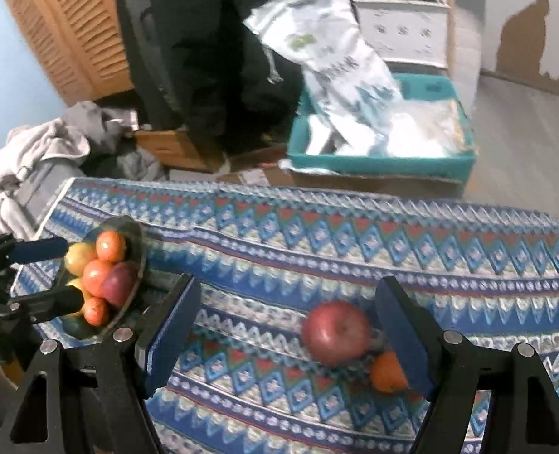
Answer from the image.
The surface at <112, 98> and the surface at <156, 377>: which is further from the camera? the surface at <112, 98>
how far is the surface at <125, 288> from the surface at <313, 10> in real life 0.582 metres
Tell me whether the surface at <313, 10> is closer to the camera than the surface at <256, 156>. yes
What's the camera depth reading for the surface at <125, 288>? 0.354 metres
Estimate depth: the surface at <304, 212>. 0.391 metres
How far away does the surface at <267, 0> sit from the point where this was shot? 0.423 metres
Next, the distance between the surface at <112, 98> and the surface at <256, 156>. 0.724 metres
